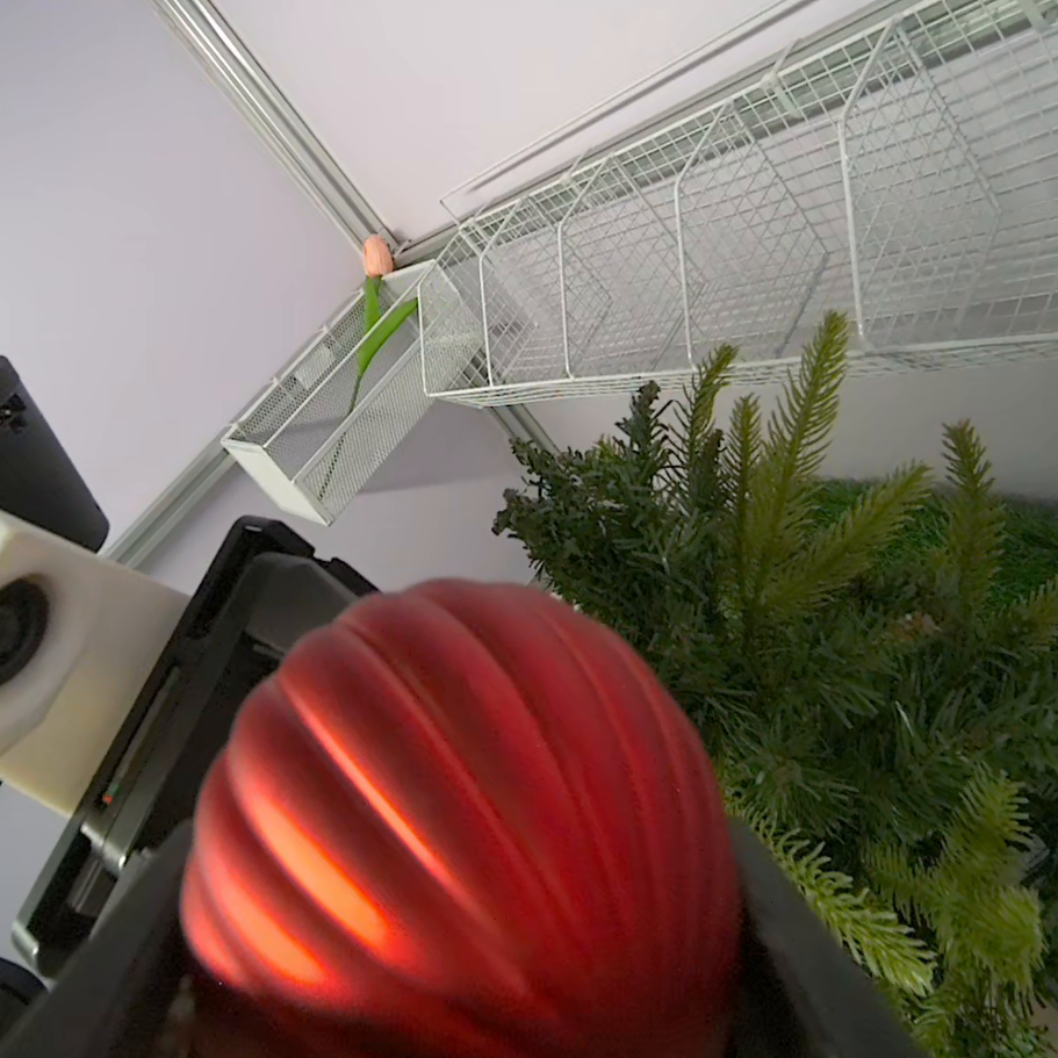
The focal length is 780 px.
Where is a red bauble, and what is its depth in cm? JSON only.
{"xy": [462, 885], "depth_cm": 6.5}
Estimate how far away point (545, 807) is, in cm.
6.9
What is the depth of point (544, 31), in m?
0.558
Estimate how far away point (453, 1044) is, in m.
0.063
